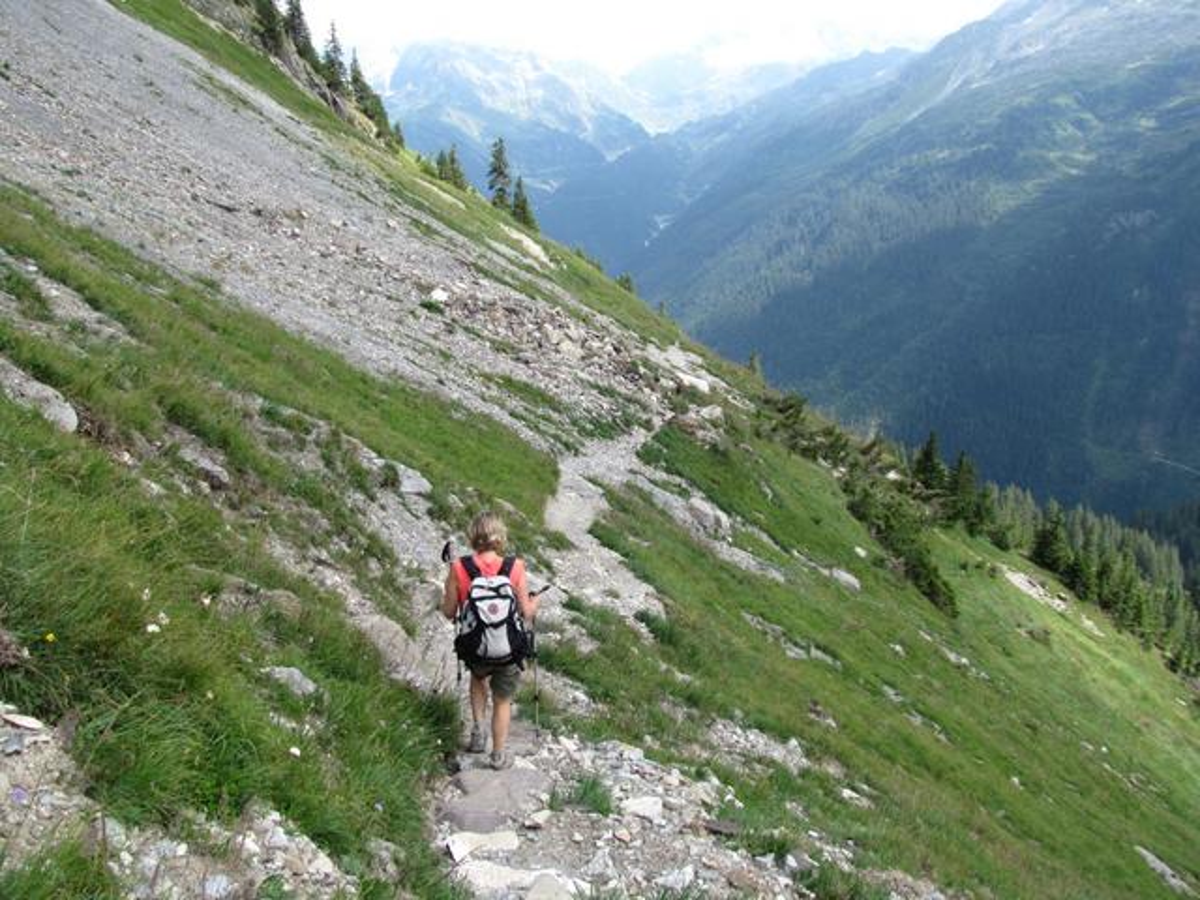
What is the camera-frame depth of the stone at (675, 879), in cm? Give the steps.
Edge pixels: (656, 881), (694, 869)
Real span across the view ≈ 38.0 cm
Span in the image = √((694 - 656)² + (881 - 869)²) = 40 px
Focal length ≈ 780 px
Depth = focal length · real span / span in the image = 780 · 38.0 / 40 = 741.0 cm
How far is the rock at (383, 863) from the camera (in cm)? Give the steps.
Edge pixels: (382, 838), (383, 881)
Real span across the view ≈ 34.0 cm
Span in the image = √((383 - 382)² + (881 - 838)²) = 43 px
Depth = focal length · real span / span in the image = 780 · 34.0 / 43 = 616.7 cm
